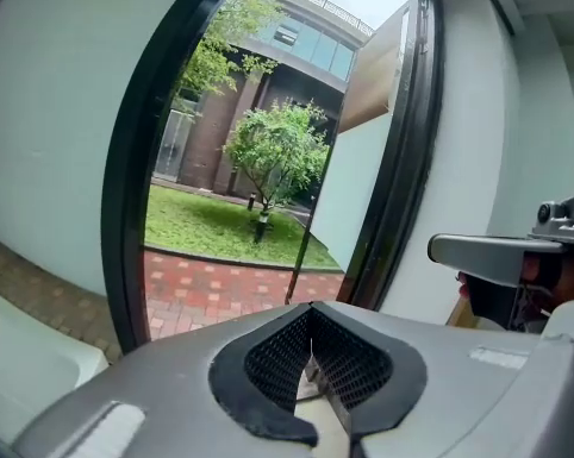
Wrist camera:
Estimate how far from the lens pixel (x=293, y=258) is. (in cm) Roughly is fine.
That's 270 cm.
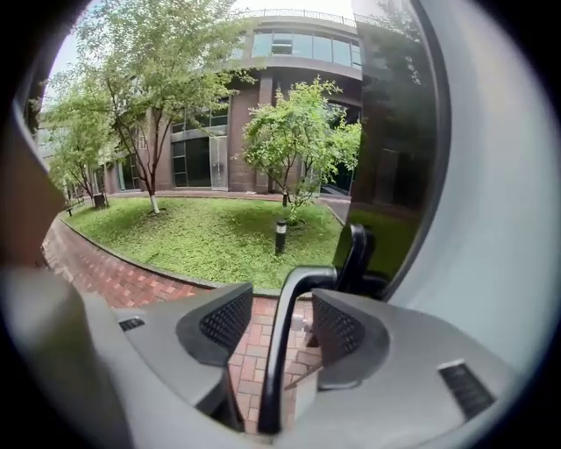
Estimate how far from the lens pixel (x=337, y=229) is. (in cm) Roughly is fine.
That's 276 cm.
